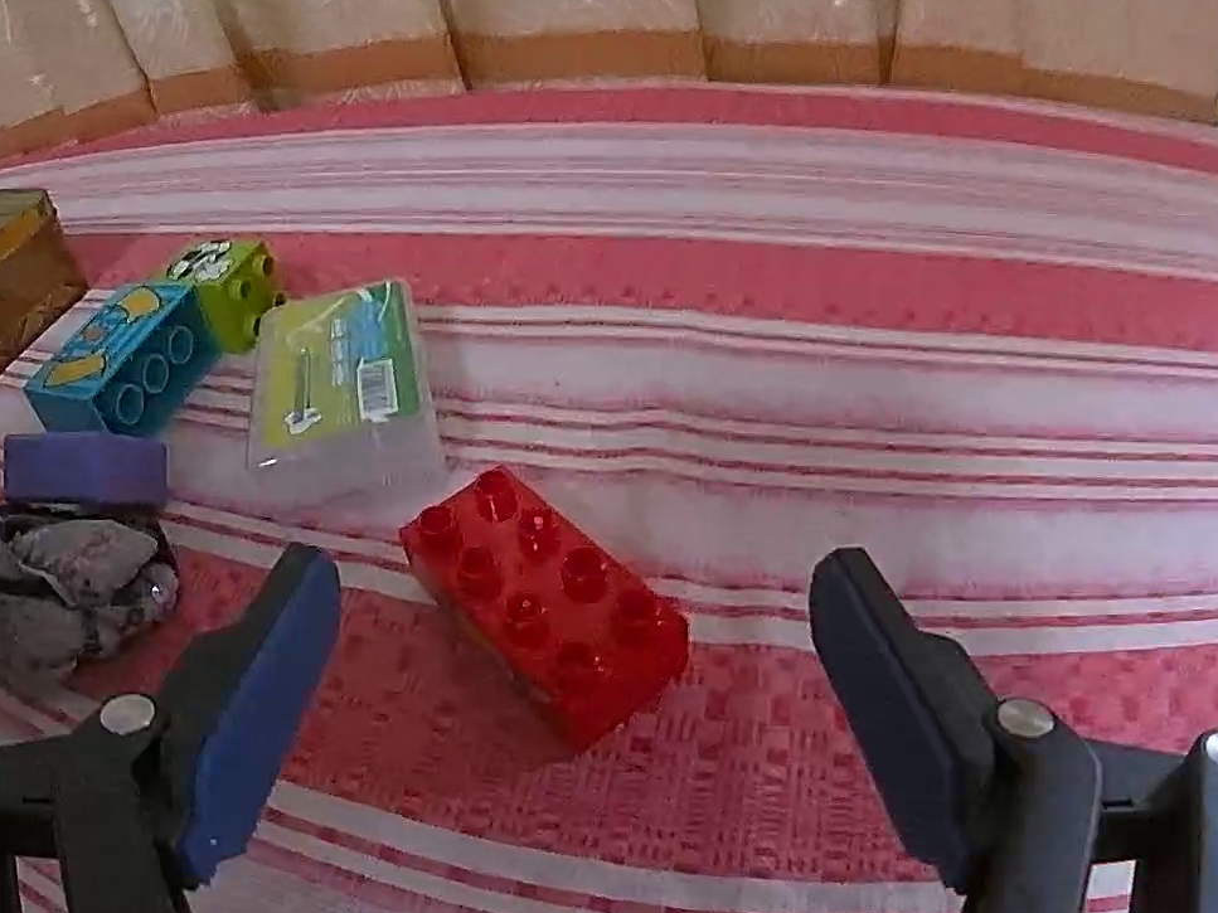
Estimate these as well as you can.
<question>From the bed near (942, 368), how far is the red brick near (552, 607)?</question>
<answer>148 millimeters</answer>
<question>For a two-finger grasp, how wide is the red brick?</question>
<answer>32 millimeters</answer>
<question>Report the depth value at the bed.</question>
<answer>224 millimeters</answer>
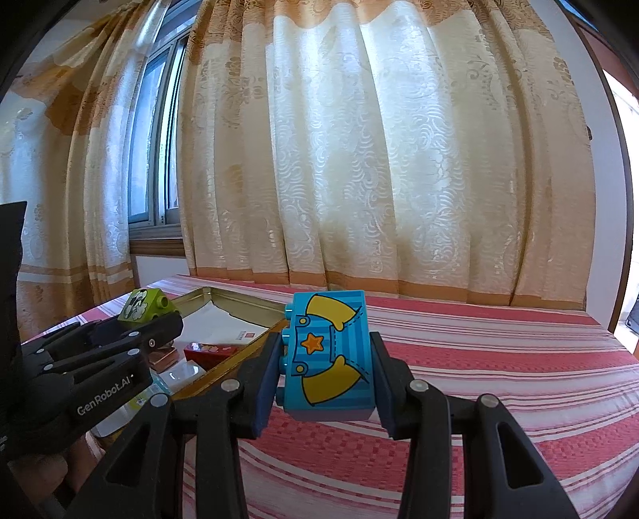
<question>From the blue toy block near (330, 355), how far is the striped tablecloth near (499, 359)?</question>
<answer>299 millimeters</answer>
<question>For a two-finger grasp, how wide is the blue toy block?</question>
<answer>40 millimeters</answer>
<question>Report the depth value at the striped tablecloth.</question>
<answer>260 millimeters</answer>
